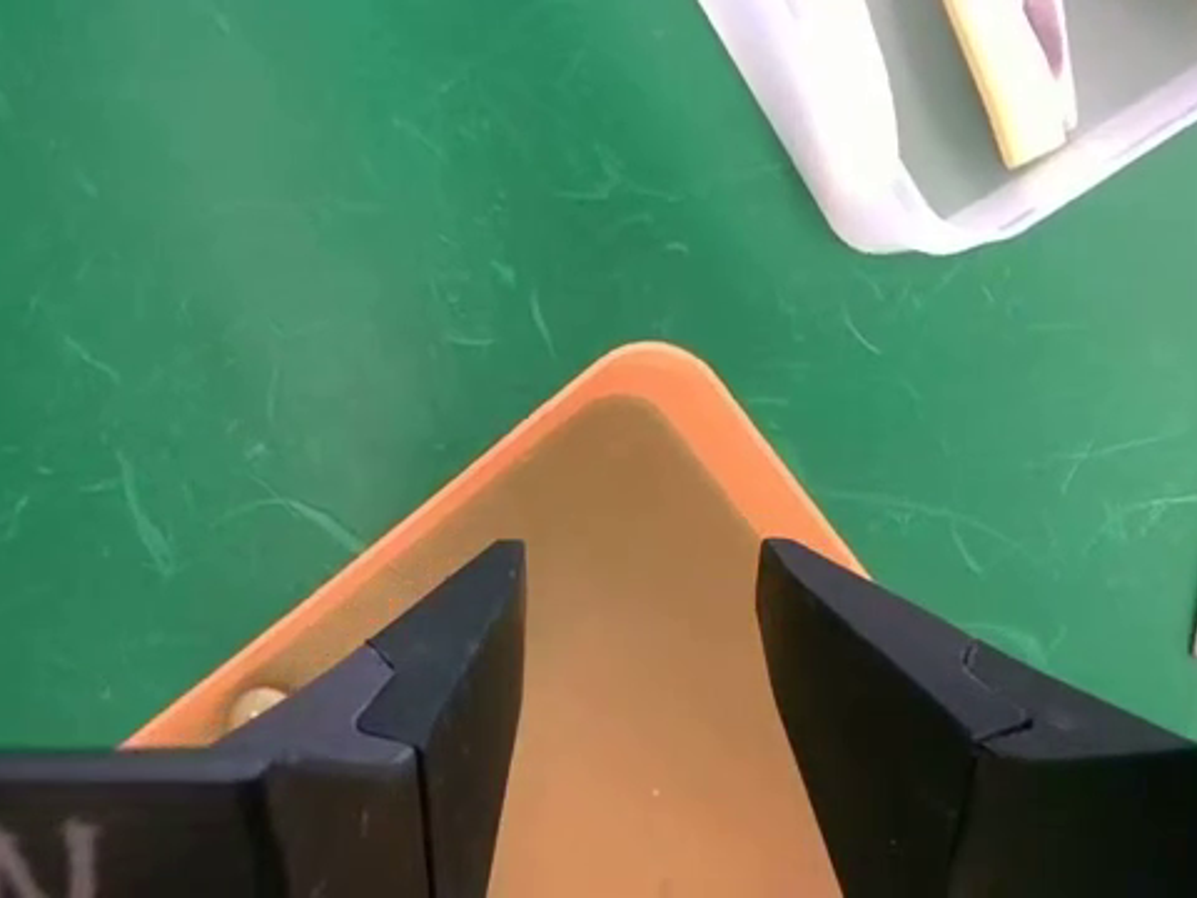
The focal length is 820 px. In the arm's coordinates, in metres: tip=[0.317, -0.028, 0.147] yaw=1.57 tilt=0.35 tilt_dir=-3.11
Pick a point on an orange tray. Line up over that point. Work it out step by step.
Orange tray: at (649, 540)
Going straight down, the gripper lands at: (625, 507)
Offset right in the image ≈ 0.008 m
Offset up in the image ≈ -0.010 m
Image right, in the arm's axes = (cos(yaw), sin(yaw)) = (cos(1.57), sin(1.57)) = (0.001, 1.000)
Image up, in the arm's axes = (-sin(yaw), cos(yaw)) = (-1.000, 0.001)
Move = offset right · image right + offset up · image up = 0.008 · (0.001, 1.000) + (-0.010) · (-1.000, 0.001) = (0.010, 0.008) m
New position = tip + move = (0.317, -0.028) + (0.010, 0.008) = (0.327, -0.020) m
Length of the move = √(0.010² + 0.008²) = 0.013 m
Already lined up (within 0.02 m)? 0.013 < 0.02, so yes
